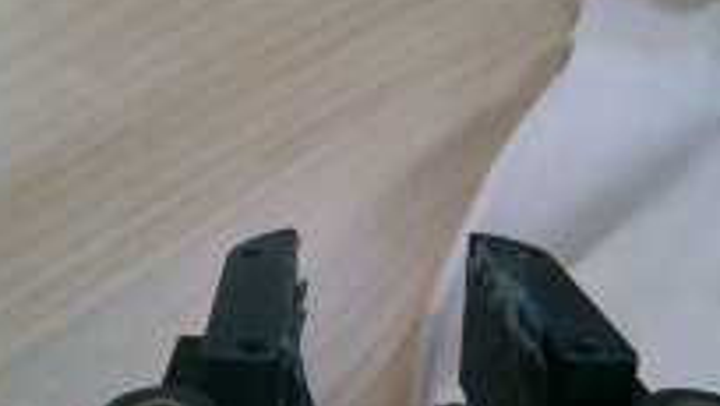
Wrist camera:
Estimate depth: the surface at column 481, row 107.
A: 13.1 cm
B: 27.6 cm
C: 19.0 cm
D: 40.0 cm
C
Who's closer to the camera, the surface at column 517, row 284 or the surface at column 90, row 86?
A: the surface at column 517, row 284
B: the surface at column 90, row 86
A
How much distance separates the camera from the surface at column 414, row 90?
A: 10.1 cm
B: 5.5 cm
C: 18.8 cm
C
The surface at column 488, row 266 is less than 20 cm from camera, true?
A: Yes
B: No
A
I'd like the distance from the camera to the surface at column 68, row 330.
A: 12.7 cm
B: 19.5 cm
A
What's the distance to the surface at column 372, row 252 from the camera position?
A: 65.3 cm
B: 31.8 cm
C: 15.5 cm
C
